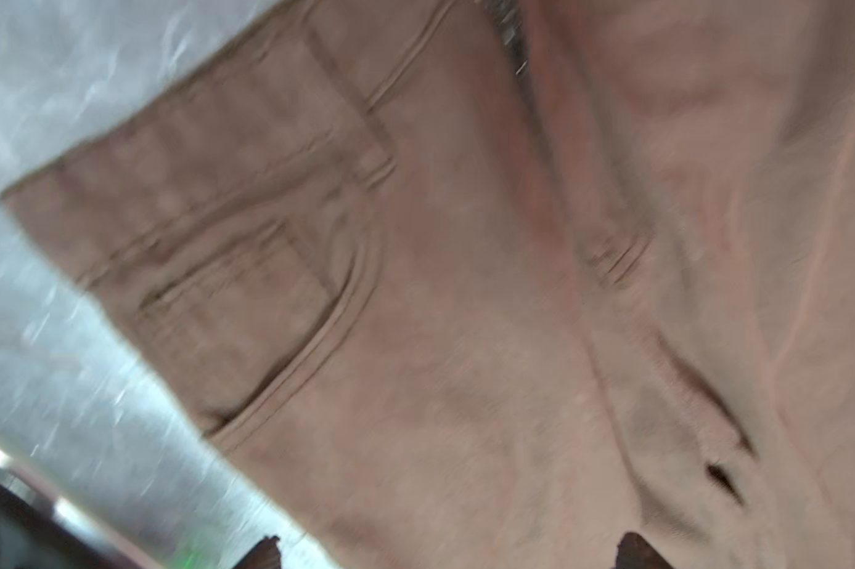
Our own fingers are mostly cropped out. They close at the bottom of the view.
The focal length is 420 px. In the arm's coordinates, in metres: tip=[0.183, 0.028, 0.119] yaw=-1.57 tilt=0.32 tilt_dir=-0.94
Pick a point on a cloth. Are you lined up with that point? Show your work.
Cloth: at (562, 313)
Spot straight below the gripper: (383, 370)
Error right in the picture ~ 0.093 m
Error up in the picture ~ 0.020 m
Picture right, in the arm's axes = (cos(yaw), sin(yaw)) = (cos(-1.57), sin(-1.57)) = (0.001, -1.000)
Picture up, in the arm's axes = (-sin(yaw), cos(yaw)) = (1.000, 0.001)
Move = error right * picture right + error up * picture up = 0.093 * (0.001, -1.000) + 0.020 * (1.000, 0.001) = (0.020, -0.093) m
New position = tip + move = (0.183, 0.028) + (0.020, -0.093) = (0.203, -0.065) m
Distance to move = sqrt(0.020**2 + (-0.093)**2) = 0.095 m
Lined up (within 0.02 m)? 0.095 >= 0.02, so no
